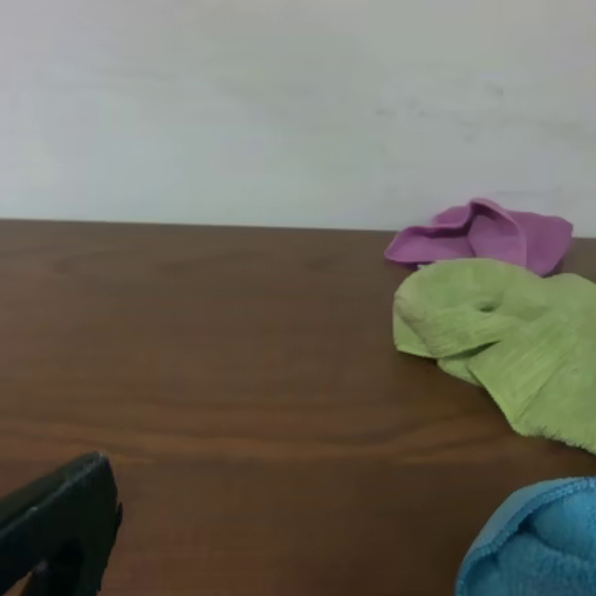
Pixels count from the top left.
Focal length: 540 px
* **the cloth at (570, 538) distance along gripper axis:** 86 mm
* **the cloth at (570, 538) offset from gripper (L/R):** right 83 mm
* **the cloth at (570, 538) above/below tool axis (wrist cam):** down 109 mm
